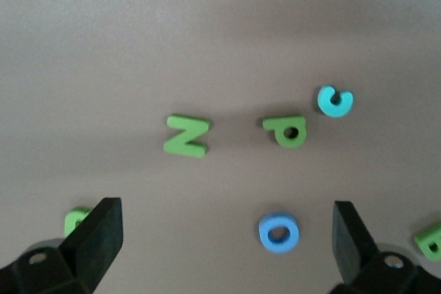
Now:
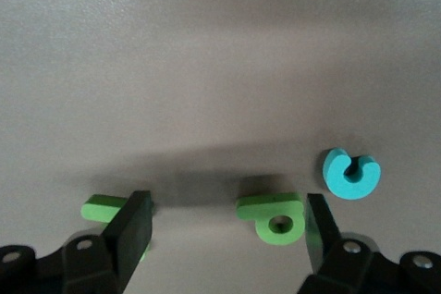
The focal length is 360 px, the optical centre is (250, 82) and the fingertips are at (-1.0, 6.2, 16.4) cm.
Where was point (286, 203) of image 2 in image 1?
[293, 118]
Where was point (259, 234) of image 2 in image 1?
[277, 139]
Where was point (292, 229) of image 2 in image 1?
[298, 137]
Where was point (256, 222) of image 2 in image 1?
[275, 131]
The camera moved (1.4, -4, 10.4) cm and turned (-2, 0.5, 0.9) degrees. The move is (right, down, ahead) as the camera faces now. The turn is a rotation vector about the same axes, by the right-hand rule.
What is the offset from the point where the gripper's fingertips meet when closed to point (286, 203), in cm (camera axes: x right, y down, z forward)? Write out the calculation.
Same point in image 1: (293, 118)
Lens distortion: small
With the camera's turn undone = (293, 118) rotated by (2, -0.5, -0.9) degrees = (290, 105)
Disparity in y = 105 - 203 = -98 px
Pixels from centre = 105 - 82 = 23 px
Depth = (focal length * move down - pixels from centre * move ahead) / disparity = (360 * (-4) - 23 * 10.4) / (-98) = (-1440 - 239.2) / (-98) = -1679.2 / (-98) = 17.1 cm
Right of the camera = (x - centre x) * depth / focal length = (286 - 250) * 17.1 / 360 = 1.7 cm
Down from the camera = (y - centre y) * depth / focal length = (203 - 82) * 17.1 / 360 = 5.7 cm
From the fingertips = (right, down, depth) - fingertips = (1.7, 5.7, 17.1) - (-1.0, 6.2, 16.4) = (2.7, -0.5, 0.7) cm
Between the fingers? maybe
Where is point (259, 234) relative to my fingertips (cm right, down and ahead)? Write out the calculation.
Same point in image 1: (277, 139)
Lens distortion: small
With the camera's turn undone = (277, 139) rotated by (2, -0.5, -0.9) degrees = (275, 126)
Disparity in y = 126 - 234 = -108 px
Pixels from centre = 126 - 82 = 44 px
Depth = (focal length * move down - pixels from centre * move ahead) / disparity = (360 * (-4) - 44 * 10.4) / (-108) = (-1440 - 457.6) / (-108) = -1897.6 / (-108) = 17.6 cm
Right of the camera = (x - centre x) * depth / focal length = (259 - 250) * 17.6 / 360 = 0.4 cm
Down from the camera = (y - centre y) * depth / focal length = (234 - 82) * 17.6 / 360 = 7.4 cm
From the fingertips = (right, down, depth) - fingertips = (0.4, 7.4, 17.6) - (-1.0, 6.2, 16.4) = (1.4, 1.2, 1.2) cm
Between the fingers? maybe
